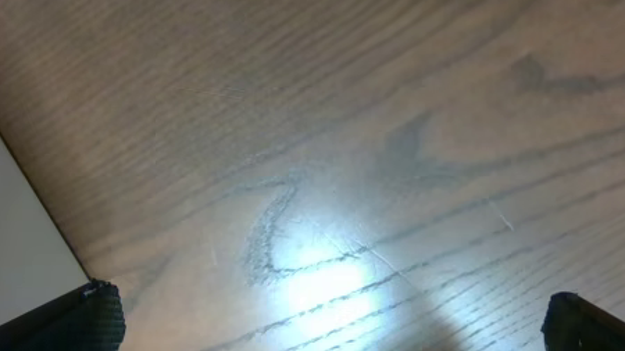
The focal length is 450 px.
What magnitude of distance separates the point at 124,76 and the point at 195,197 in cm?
7.1

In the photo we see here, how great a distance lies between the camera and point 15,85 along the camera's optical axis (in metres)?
0.234

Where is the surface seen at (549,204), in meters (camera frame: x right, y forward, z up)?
(0.124, 0.231, -0.015)

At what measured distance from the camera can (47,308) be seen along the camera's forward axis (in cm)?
8.5

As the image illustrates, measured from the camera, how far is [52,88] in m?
0.233

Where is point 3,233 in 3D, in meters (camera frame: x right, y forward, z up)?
(-0.144, 0.215, -0.027)

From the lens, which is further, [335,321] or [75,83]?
[335,321]

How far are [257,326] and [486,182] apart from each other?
0.151 m

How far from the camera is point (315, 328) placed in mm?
260

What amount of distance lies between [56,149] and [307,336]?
171mm

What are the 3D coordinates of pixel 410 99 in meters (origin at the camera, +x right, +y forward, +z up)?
(0.049, 0.221, 0.038)

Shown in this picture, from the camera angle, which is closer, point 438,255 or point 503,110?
point 503,110

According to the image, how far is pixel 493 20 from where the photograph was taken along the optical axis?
0.683 feet

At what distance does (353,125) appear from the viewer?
0.745ft

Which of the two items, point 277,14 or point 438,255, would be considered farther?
point 438,255

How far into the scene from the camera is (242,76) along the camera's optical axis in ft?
0.736

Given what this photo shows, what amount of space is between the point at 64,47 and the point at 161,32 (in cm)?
5.1

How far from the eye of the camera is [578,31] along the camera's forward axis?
0.206 metres

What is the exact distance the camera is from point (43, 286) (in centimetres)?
22.5

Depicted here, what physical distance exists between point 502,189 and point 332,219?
90 millimetres

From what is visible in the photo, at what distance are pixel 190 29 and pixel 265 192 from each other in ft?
0.295
